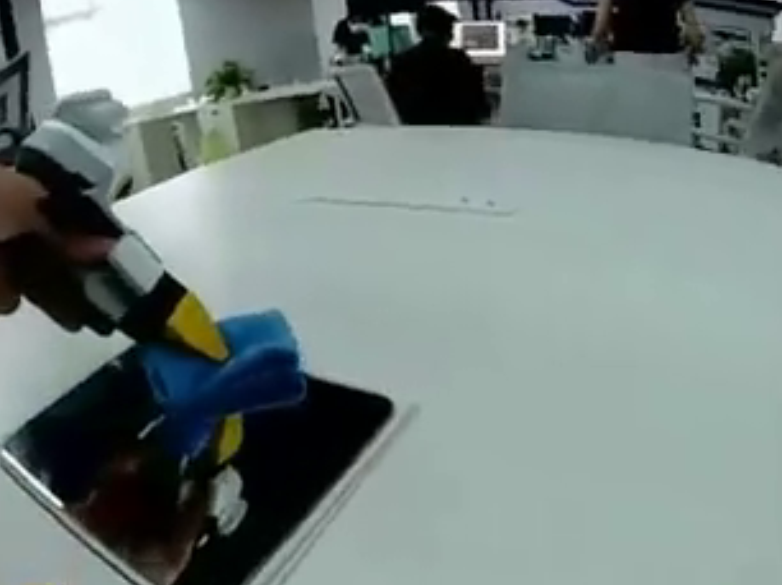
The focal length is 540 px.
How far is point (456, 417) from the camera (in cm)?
27.5
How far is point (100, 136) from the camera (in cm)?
28.5
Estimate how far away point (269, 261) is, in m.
0.479
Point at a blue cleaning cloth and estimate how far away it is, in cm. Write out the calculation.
Location: (200, 389)
Edge pixels: (159, 403), (300, 358)
Size in pixels = √((300 − 159)² + (403 − 358)²) = 148 px
Physical size ≈ 8.5 cm
Depth = focal length × physical size / size in pixels = 540 × 8.5 / 148 = 31.0 cm
